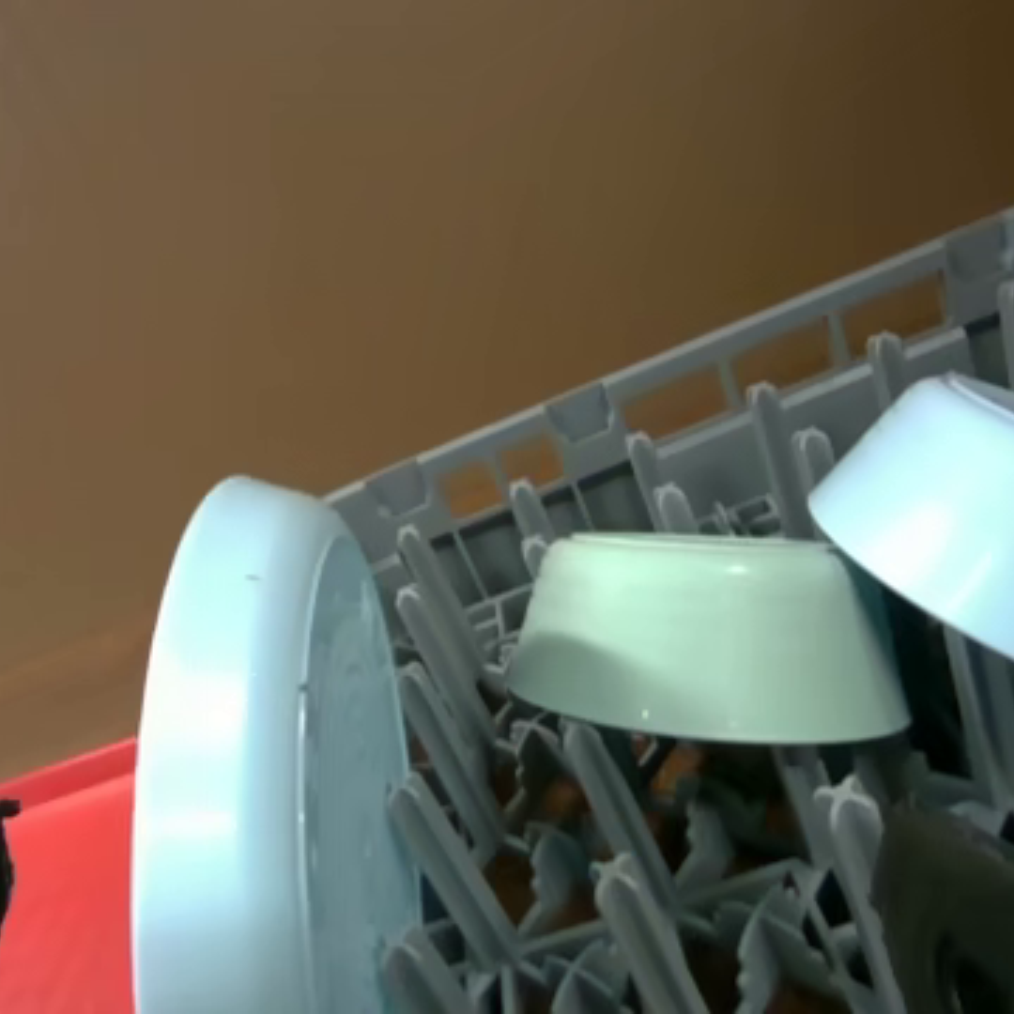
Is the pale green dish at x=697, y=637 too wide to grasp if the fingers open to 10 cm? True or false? false
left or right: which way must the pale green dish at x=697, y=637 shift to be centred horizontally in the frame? left
